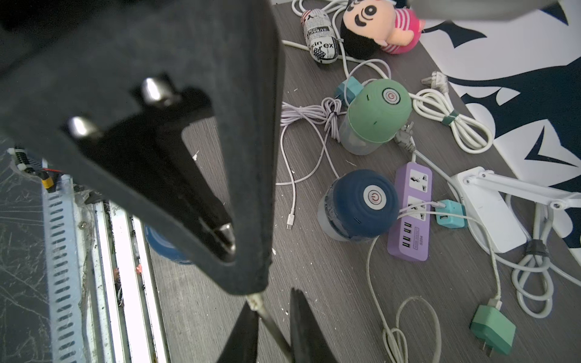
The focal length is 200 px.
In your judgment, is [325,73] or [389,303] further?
[325,73]

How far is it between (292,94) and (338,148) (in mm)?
146

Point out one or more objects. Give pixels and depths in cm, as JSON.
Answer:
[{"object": "plush doll", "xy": [377, 24], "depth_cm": 39.9}]

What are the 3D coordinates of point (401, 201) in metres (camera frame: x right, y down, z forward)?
(0.209, 0.030, 0.349)

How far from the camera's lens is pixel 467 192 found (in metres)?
0.372

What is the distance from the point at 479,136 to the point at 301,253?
42.7cm

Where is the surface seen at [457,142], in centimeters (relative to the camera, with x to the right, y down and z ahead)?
(37.3, -8.0, 42.6)

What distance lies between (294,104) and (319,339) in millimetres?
412

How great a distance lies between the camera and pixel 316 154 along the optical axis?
39.2cm

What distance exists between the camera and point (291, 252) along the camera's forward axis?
0.331m

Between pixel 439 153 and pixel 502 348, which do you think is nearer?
pixel 502 348

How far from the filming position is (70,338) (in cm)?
27.1

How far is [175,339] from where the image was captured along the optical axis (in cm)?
28.2

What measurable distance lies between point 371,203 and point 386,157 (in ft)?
0.647

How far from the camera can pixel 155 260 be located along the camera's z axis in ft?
1.028

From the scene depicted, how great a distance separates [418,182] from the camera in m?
0.355

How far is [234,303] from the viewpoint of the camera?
302mm

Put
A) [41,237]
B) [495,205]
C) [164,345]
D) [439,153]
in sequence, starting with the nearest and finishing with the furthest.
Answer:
[164,345] → [41,237] → [495,205] → [439,153]
